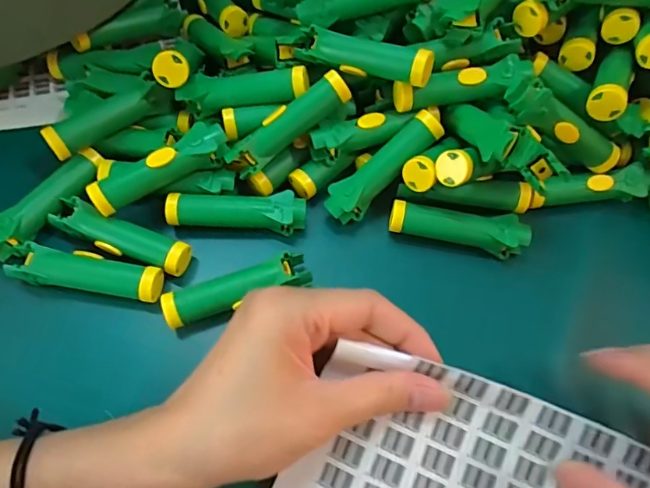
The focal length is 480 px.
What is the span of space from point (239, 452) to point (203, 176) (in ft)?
0.53

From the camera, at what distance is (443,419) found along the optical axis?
0.23 m

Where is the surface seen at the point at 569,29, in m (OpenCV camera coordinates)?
(0.152, -0.133, 0.297)

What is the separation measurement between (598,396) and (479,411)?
8.6 cm

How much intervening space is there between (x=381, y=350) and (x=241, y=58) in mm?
214

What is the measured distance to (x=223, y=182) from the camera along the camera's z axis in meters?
0.29

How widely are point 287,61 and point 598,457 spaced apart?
0.874ft

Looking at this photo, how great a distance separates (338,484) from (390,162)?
0.567 ft

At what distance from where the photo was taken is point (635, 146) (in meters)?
0.30

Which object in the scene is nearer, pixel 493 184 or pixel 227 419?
pixel 227 419

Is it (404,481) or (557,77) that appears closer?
(404,481)

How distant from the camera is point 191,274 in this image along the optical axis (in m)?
0.29

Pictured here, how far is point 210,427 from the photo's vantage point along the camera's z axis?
189 millimetres

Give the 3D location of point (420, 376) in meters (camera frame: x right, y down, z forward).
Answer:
(0.043, 0.060, 0.216)

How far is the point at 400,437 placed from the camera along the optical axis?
0.22 metres

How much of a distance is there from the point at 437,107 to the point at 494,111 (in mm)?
34

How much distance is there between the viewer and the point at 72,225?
271mm

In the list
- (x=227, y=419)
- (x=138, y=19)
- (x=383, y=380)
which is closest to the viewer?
(x=227, y=419)

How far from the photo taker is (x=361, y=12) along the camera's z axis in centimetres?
29.0

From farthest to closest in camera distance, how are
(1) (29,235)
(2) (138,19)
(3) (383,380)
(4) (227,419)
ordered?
(2) (138,19) > (1) (29,235) > (3) (383,380) > (4) (227,419)

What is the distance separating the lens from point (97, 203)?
10.39 inches

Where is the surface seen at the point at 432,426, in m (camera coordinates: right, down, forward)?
(0.051, 0.086, 0.225)
